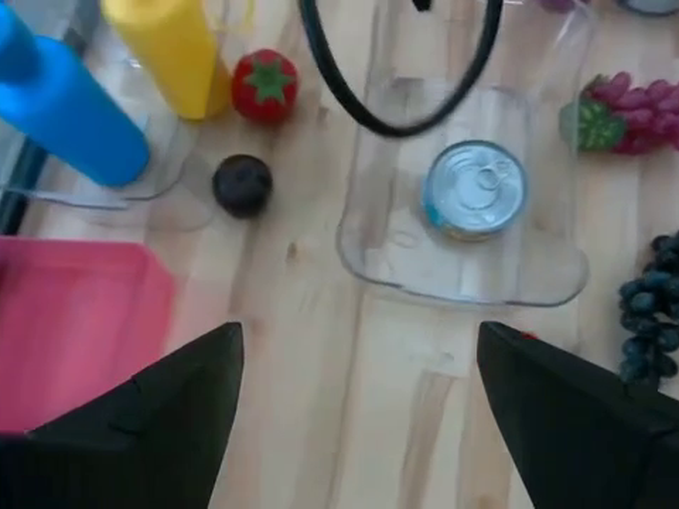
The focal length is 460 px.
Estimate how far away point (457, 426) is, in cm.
38.0
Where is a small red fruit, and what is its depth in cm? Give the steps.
Pixel: (266, 78)
Edges: (258, 122), (271, 49)
Span in the image = sqrt((271 - 258)^2 + (122 - 49)^2) = 74 px
Real span ≈ 6.6 cm
Depth = focal length * real span / span in the image = 460 * 6.6 / 74 = 41.0 cm
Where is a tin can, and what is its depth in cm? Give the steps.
Pixel: (474, 185)
Edges: (422, 190), (526, 190)
Span in the image = 526 - 422 = 104 px
Real span ≈ 8.8 cm
Depth = focal length * real span / span in the image = 460 * 8.8 / 104 = 38.9 cm
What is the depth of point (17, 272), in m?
0.443
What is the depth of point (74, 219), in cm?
45.5
